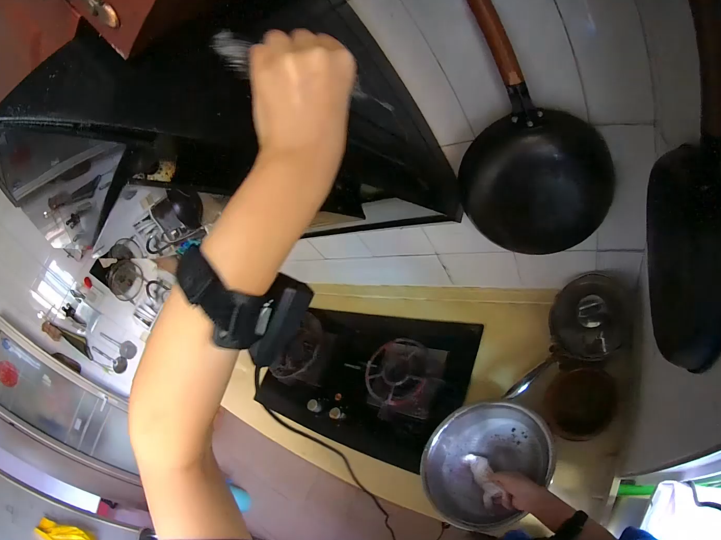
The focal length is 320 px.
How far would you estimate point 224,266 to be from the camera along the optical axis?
171 mm

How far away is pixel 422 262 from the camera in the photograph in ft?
2.909

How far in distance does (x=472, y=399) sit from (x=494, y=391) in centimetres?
5.8

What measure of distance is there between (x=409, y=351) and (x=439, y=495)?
38.8 cm

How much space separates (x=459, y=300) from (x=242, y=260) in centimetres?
77.5

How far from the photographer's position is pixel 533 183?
412mm

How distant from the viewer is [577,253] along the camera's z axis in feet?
1.970

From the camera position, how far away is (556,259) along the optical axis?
0.653 meters

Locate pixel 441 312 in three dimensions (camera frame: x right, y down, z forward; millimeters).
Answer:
(232, 122, 889)

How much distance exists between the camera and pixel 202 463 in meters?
0.167

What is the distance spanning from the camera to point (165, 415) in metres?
0.152

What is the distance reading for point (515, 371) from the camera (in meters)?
0.696

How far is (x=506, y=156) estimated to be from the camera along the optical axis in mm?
407

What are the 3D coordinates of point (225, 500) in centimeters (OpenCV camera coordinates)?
(-9.4, 16.2, 16.7)

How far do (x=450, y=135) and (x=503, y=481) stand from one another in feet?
2.101

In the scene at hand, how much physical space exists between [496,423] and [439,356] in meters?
0.241

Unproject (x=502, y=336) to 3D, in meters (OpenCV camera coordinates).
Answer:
(0.377, 0.173, 0.773)

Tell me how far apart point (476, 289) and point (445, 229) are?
7.30 inches
